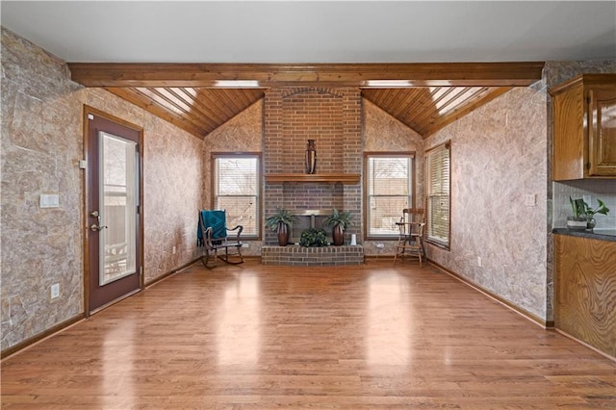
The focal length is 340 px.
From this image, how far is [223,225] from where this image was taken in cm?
624

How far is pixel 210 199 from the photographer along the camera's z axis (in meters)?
6.71

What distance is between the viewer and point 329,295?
4105 millimetres

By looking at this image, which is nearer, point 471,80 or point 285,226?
point 471,80

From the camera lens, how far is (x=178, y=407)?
6.35 feet

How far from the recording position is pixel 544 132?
10.2 feet

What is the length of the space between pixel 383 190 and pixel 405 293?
9.45ft

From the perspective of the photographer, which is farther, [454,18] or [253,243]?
[253,243]

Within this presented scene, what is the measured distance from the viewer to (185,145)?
19.1 feet

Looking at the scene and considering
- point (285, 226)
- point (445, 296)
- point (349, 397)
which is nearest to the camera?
point (349, 397)

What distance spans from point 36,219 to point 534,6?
3971 mm

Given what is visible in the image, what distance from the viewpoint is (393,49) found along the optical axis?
9.32 feet

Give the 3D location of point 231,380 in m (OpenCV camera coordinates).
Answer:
(-0.50, 1.14, 2.21)

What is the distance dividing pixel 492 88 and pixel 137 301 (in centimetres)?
475

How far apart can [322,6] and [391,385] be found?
2.46m

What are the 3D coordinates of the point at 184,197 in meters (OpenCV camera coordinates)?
(-2.10, -0.12, 5.79)

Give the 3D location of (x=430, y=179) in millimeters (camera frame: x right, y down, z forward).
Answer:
(2260, -470, 6277)

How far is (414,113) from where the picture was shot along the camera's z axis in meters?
5.86

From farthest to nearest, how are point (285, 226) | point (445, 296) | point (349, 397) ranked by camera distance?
point (285, 226) → point (445, 296) → point (349, 397)

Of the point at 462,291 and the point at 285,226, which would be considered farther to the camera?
the point at 285,226

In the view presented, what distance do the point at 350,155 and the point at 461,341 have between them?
13.9 ft

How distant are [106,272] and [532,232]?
14.4 ft

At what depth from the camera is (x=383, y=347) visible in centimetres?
266
